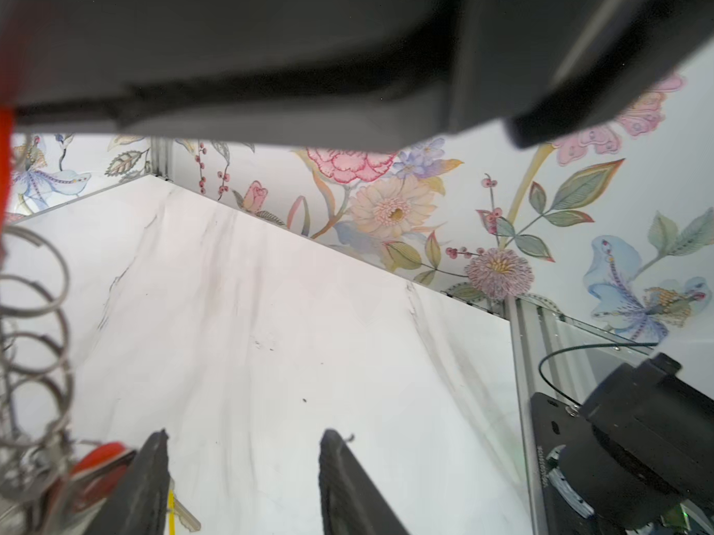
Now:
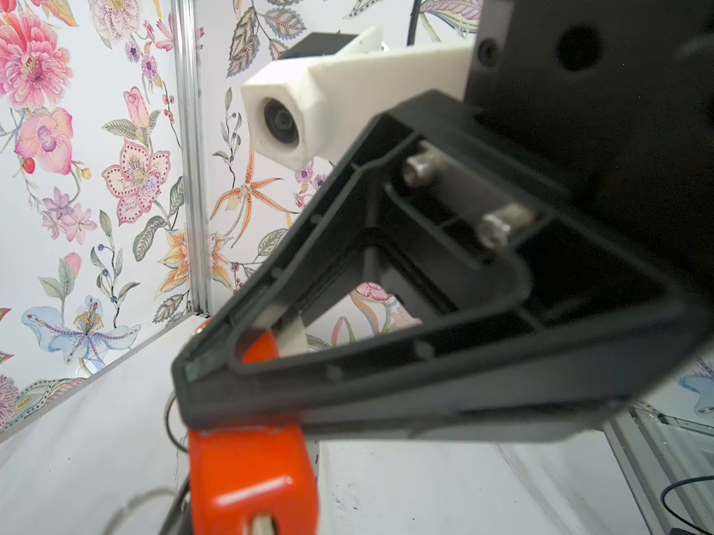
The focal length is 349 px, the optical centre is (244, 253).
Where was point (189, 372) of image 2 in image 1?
moved
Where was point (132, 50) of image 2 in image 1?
out of view
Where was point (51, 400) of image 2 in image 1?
out of view
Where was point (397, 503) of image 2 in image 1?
[310, 351]
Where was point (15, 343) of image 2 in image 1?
out of view
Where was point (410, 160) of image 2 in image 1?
moved
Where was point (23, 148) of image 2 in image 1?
out of view
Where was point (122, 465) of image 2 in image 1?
[52, 291]
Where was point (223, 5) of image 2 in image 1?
out of view
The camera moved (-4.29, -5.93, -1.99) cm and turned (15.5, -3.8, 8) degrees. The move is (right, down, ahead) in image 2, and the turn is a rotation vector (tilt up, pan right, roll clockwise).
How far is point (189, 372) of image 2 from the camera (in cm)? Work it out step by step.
In image 1: it moved, so can't triangulate
Estimated depth ≈ 7.5 cm
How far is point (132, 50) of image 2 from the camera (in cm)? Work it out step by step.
In image 1: out of view, so can't triangulate
Estimated depth ≈ 65.2 cm
